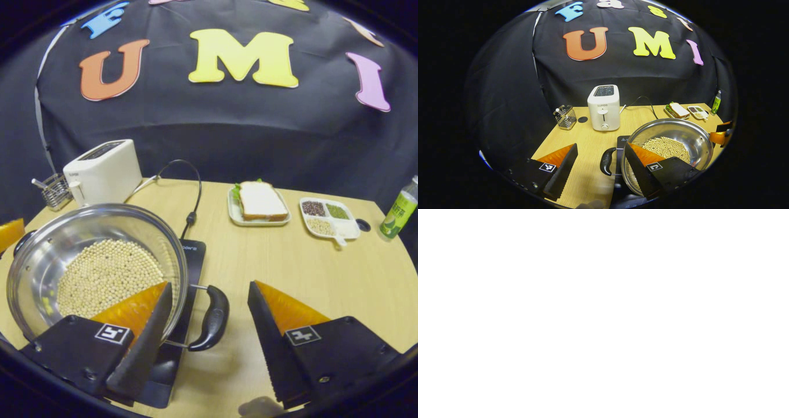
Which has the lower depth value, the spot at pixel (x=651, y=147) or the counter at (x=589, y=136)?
The spot at pixel (x=651, y=147)
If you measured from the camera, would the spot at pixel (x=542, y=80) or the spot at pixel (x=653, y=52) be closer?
The spot at pixel (x=653, y=52)
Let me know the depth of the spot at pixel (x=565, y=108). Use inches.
16 inches
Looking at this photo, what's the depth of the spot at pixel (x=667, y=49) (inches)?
16 inches
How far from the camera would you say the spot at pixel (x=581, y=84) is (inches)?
23 inches
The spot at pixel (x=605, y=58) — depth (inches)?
20 inches
